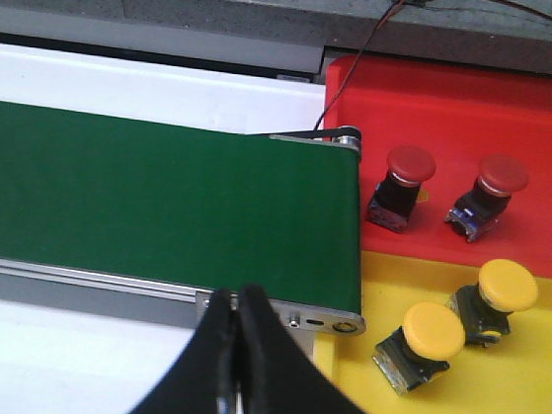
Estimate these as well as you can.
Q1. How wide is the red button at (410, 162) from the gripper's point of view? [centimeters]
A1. About 3.7 centimeters across.

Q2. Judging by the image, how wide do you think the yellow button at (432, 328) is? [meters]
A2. Around 0.036 meters across.

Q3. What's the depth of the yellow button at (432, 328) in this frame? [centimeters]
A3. Approximately 30.1 centimeters.

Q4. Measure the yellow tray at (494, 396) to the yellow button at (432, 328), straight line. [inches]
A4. That's roughly 3.9 inches.

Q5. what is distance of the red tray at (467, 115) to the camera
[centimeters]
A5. It's roughly 53.6 centimeters from the lens.

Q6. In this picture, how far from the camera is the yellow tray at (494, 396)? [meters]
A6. I'd estimate 0.348 meters.

